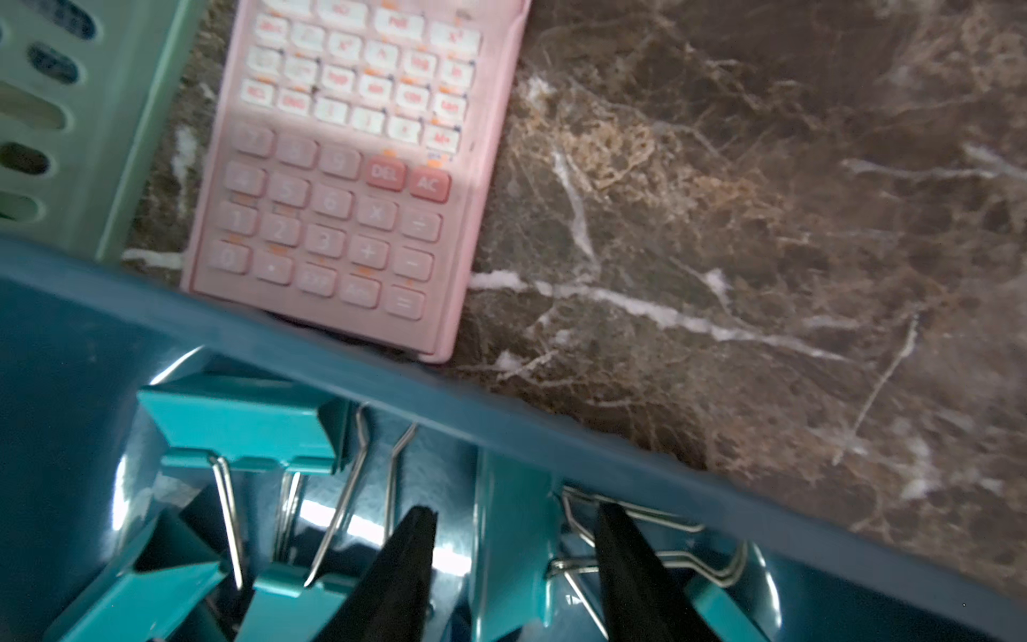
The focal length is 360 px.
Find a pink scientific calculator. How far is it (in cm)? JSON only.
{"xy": [361, 108], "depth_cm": 10.1}
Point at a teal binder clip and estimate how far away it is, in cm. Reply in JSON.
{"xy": [515, 506], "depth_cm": 10.6}
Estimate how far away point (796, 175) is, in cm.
11.5
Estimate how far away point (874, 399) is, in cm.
11.6
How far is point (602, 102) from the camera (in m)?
0.12
